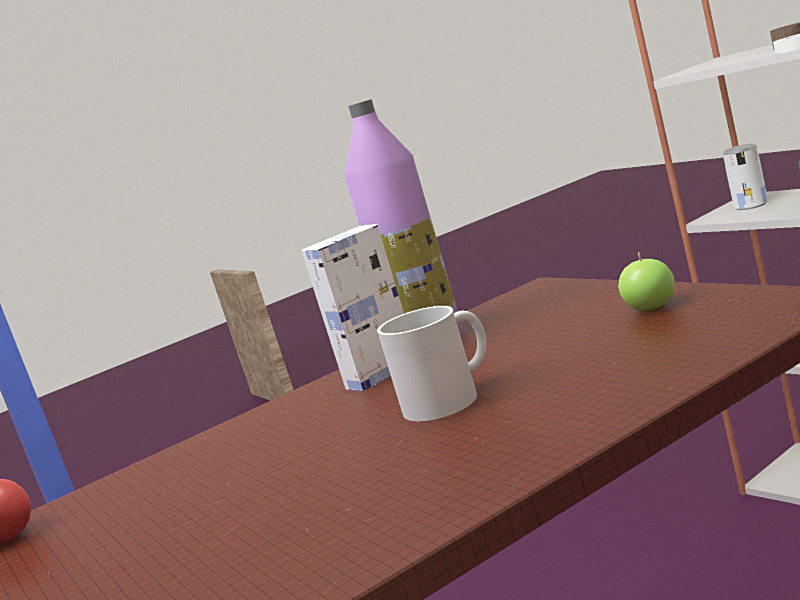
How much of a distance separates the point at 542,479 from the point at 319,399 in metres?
0.421

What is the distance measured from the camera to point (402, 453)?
86.7 cm

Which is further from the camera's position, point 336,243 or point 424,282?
point 424,282

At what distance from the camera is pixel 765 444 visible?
7.328ft

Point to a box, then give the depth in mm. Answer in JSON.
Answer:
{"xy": [355, 301], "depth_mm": 1075}

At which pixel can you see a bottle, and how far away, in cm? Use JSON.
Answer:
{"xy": [396, 211], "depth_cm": 112.6}

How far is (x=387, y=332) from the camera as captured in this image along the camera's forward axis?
966 mm

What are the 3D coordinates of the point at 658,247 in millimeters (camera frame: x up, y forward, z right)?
(242, 4347, 1192)

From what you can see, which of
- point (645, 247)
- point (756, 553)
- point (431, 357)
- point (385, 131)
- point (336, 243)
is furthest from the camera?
point (645, 247)

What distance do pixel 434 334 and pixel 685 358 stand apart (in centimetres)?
23.9

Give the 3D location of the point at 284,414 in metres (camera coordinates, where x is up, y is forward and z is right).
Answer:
(-0.132, 1.084, -0.133)

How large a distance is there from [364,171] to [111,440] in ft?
10.094

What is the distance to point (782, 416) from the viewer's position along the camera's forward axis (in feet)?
7.703

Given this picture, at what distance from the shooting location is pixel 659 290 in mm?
1036

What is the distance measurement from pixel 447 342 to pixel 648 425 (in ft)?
0.727

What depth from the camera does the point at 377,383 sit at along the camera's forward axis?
43.08 inches

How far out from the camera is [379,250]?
1.097m

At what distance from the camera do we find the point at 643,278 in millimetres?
1037

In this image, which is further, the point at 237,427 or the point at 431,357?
the point at 237,427
